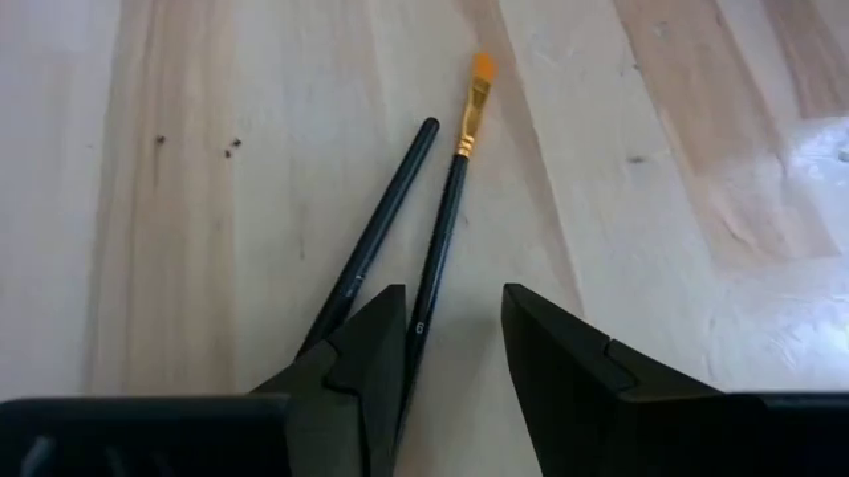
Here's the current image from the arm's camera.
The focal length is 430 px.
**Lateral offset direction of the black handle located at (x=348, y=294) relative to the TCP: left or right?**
Left

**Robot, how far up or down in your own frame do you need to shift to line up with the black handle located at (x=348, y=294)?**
Up: 0.005 metres

